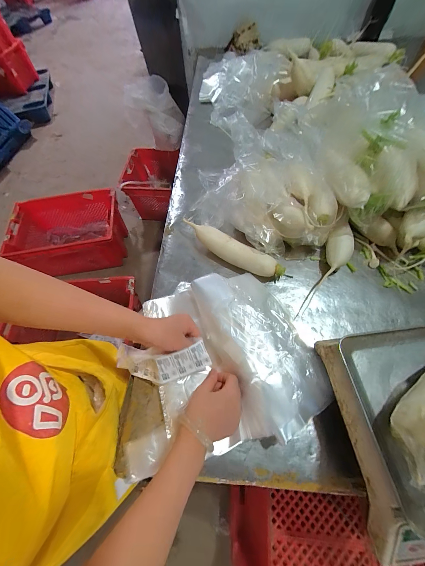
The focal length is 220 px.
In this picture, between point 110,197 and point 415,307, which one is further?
point 110,197

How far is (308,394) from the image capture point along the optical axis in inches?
14.44

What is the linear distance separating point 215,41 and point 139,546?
2287 mm

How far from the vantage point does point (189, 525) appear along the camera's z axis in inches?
38.88

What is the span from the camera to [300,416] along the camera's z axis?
0.353 meters

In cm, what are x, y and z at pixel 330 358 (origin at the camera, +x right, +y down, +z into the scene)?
(21.2, 13.6, 39.1)

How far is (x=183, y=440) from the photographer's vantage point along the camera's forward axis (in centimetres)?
31.4

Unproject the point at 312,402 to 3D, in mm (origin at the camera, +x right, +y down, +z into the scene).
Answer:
(168, 201, 367)

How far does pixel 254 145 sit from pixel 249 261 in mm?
316

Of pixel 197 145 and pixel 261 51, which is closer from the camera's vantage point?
pixel 197 145

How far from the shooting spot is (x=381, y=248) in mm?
570

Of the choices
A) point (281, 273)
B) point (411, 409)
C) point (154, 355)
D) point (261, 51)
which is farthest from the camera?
point (261, 51)

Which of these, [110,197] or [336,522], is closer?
[336,522]

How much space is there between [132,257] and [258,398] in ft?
4.782

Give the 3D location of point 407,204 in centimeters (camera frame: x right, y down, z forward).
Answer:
(41.2, -16.7, 46.4)

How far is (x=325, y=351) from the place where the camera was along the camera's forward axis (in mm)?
401

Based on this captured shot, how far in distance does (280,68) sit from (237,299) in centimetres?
106.2

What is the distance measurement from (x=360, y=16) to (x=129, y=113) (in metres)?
1.419

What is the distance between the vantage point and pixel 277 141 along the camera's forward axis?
0.522 meters

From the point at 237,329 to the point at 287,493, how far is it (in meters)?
0.546

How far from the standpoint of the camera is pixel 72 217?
1648 mm

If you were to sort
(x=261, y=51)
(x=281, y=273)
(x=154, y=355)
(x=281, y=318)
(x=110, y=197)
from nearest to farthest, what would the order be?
(x=154, y=355) < (x=281, y=318) < (x=281, y=273) < (x=261, y=51) < (x=110, y=197)

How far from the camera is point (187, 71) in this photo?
1372mm
